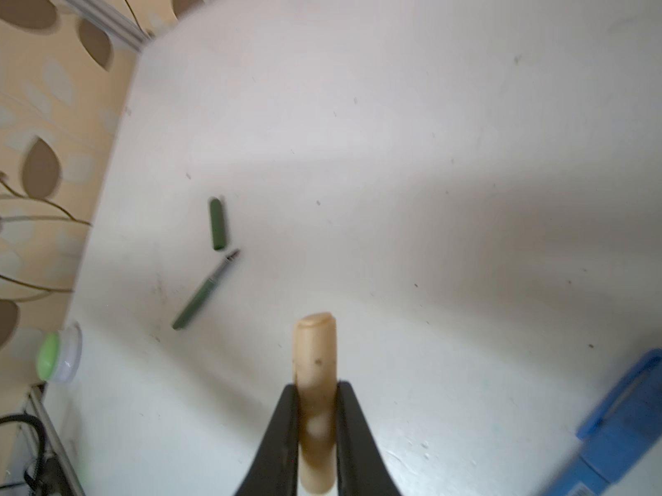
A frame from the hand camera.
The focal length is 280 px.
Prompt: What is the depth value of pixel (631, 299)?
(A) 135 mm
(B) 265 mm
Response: A

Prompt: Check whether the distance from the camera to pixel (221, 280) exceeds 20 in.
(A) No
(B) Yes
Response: A

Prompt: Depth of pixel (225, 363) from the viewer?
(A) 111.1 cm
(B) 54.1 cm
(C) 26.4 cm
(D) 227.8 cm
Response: C

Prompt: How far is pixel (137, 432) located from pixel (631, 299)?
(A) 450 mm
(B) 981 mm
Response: A

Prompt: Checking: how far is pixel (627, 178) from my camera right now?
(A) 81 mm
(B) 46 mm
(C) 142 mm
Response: C

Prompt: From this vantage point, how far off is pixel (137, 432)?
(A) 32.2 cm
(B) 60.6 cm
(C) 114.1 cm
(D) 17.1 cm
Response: A

